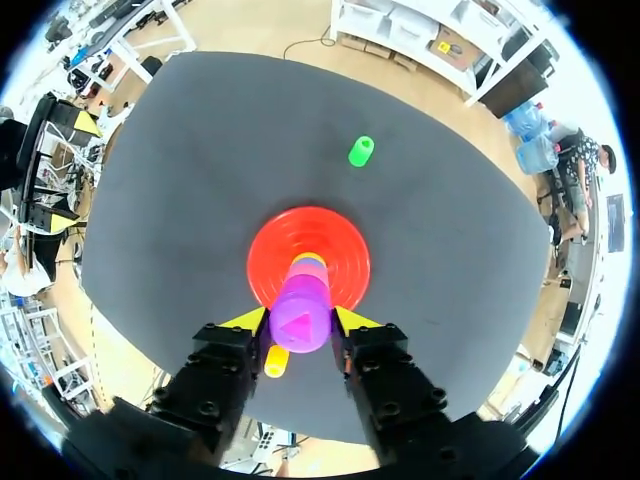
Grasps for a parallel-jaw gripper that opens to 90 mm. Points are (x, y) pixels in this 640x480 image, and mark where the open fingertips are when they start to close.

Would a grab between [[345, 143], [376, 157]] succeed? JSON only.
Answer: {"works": true}

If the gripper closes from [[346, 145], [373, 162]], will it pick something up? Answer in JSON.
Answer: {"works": true}

